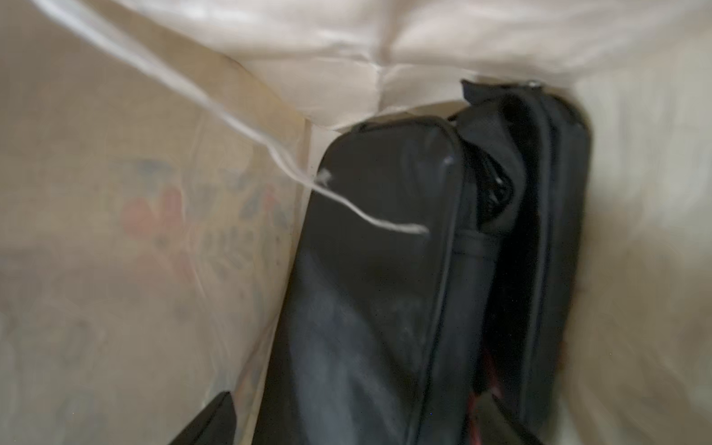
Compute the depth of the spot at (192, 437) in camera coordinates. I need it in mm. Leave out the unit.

73

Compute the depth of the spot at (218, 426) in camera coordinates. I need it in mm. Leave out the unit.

82

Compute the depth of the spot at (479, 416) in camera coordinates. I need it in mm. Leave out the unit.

91

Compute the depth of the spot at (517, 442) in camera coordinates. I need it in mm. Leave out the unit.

69

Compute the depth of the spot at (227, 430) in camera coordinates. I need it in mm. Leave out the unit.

89

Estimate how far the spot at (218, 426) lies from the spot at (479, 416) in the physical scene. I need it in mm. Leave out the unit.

76

